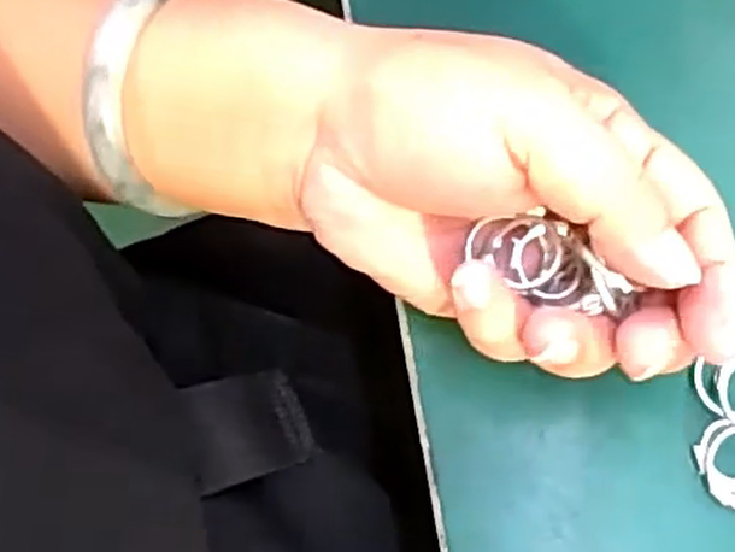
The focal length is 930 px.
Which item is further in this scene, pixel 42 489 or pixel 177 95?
pixel 177 95

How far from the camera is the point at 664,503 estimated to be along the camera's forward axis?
9.64 inches

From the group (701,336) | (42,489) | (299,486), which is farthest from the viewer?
(299,486)

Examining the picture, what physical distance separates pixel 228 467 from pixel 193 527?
59 millimetres

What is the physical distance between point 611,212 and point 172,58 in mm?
119

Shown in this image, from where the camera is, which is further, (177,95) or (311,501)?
(311,501)

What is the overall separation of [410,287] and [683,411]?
3.32 inches

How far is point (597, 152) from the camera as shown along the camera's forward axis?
20.2cm

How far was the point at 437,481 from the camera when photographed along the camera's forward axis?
255 mm

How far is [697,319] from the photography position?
21.0 cm

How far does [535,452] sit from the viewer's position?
25.3cm

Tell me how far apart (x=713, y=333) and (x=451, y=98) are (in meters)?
0.08

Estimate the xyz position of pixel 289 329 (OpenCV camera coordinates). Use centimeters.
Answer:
(-3.0, 2.1, 37.4)

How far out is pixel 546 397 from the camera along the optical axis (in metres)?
0.26

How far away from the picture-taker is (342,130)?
0.23 metres

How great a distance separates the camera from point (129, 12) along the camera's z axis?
25.3cm

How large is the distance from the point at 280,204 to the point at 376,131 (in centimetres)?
4.5

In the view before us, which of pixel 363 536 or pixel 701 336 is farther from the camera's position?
pixel 363 536

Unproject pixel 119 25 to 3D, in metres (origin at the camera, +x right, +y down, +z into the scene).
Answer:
(-0.063, -0.064, 0.251)

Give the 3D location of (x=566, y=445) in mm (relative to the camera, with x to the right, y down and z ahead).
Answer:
(55, 47, 253)

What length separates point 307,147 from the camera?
0.24 metres

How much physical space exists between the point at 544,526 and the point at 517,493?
11mm

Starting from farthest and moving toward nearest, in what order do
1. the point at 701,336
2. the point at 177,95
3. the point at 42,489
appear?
1. the point at 177,95
2. the point at 701,336
3. the point at 42,489
